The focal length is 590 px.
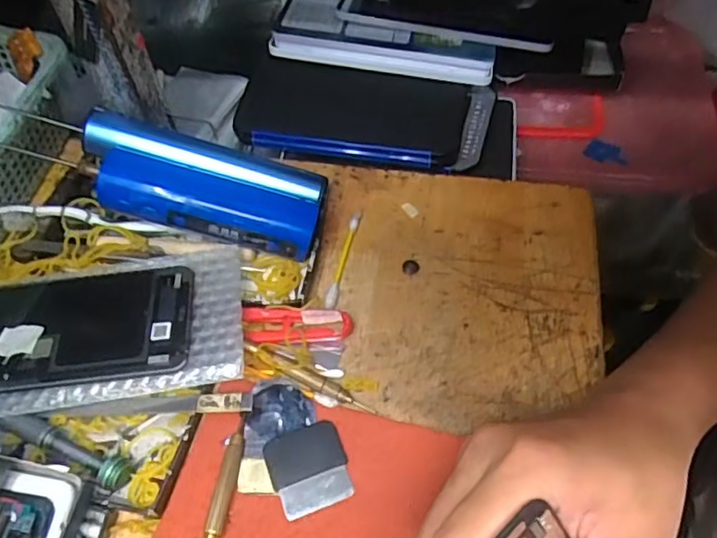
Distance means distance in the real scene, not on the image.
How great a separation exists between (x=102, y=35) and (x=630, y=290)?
1.634 feet

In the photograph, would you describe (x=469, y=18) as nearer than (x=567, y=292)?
No

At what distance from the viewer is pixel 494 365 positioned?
0.336 meters

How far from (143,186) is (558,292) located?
0.838 feet

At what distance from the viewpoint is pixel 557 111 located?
481 mm

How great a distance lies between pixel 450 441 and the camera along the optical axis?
0.308 metres

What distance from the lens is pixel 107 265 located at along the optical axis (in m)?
0.358

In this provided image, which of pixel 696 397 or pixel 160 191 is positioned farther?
pixel 160 191

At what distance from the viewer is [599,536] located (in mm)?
225

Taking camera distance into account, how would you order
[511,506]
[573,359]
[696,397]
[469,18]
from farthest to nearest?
1. [469,18]
2. [573,359]
3. [696,397]
4. [511,506]

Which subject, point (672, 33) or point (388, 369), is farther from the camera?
point (672, 33)

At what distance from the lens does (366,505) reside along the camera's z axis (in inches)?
11.47

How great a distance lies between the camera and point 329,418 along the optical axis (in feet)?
1.038

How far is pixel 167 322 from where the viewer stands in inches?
12.87

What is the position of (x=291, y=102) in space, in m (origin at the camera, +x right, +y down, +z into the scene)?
(-0.058, -0.144, 0.506)

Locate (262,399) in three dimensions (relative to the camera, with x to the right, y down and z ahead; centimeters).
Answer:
(-5.3, 7.2, 32.2)

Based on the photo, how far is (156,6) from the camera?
663mm

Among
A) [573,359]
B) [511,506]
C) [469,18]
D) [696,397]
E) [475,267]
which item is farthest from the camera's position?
[469,18]

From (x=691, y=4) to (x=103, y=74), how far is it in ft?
1.578

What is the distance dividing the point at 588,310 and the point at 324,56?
10.77 inches

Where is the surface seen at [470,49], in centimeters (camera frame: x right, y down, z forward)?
(8.9, -17.3, 46.7)

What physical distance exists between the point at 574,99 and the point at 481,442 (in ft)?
1.114

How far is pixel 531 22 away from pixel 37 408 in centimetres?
41.4
